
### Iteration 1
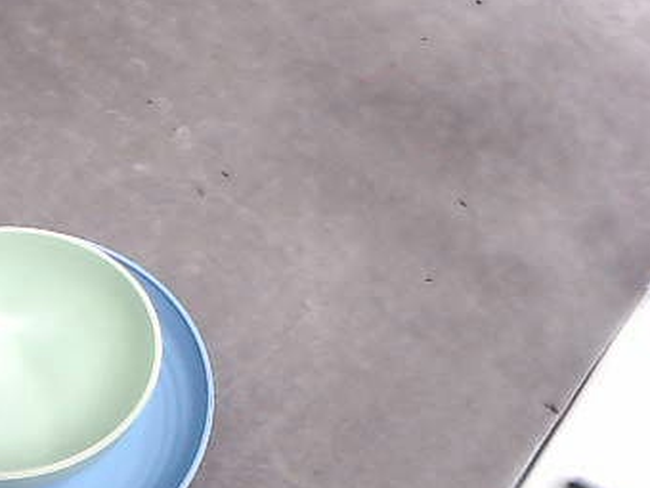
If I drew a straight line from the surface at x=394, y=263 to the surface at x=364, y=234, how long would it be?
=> 0.028 meters

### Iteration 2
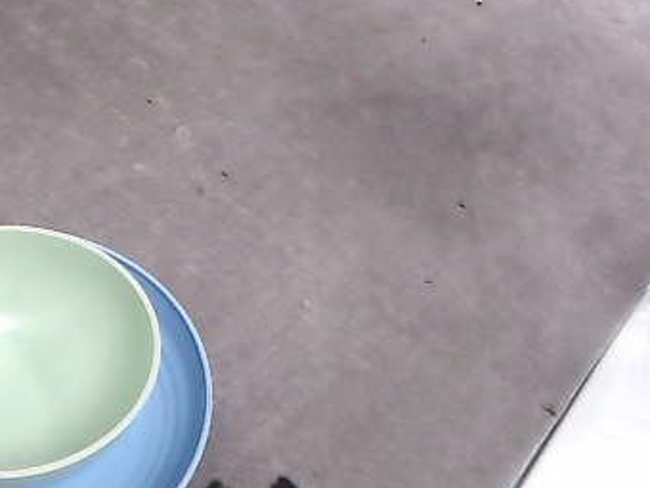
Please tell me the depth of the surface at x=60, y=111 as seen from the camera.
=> 0.572 meters

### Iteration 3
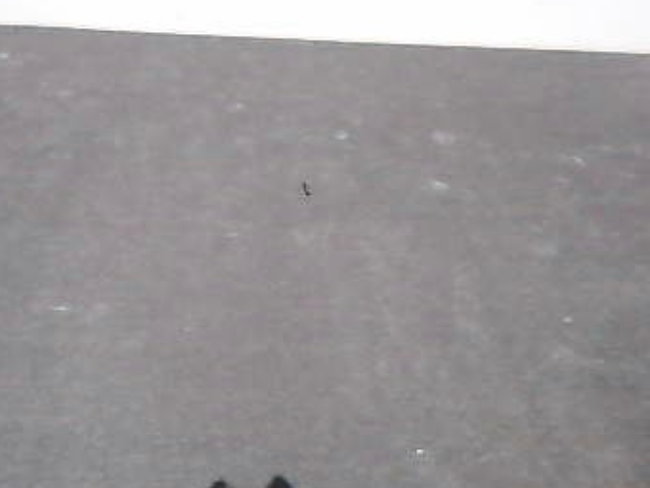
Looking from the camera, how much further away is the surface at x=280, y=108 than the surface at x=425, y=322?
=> 0.214 meters
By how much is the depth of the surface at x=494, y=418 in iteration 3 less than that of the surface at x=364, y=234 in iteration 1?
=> 0.237 meters
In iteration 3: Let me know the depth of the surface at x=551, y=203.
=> 0.500 meters
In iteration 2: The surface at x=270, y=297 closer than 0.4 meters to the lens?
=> no
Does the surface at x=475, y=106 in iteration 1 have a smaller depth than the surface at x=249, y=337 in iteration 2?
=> no
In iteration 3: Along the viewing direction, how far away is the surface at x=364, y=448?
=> 0.308 meters
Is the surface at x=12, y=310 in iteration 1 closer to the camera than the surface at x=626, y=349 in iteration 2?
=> yes
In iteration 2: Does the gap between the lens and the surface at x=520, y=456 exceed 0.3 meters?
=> yes
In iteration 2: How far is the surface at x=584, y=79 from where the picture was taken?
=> 0.755 meters
